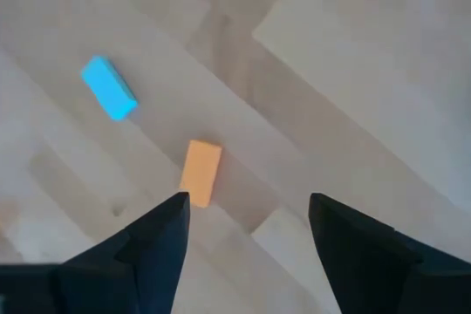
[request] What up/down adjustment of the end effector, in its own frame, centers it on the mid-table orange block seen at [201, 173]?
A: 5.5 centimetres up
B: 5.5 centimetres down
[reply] B
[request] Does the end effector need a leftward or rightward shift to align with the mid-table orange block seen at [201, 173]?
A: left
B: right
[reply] A
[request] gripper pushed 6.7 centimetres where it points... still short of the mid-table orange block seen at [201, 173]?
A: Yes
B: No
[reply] A
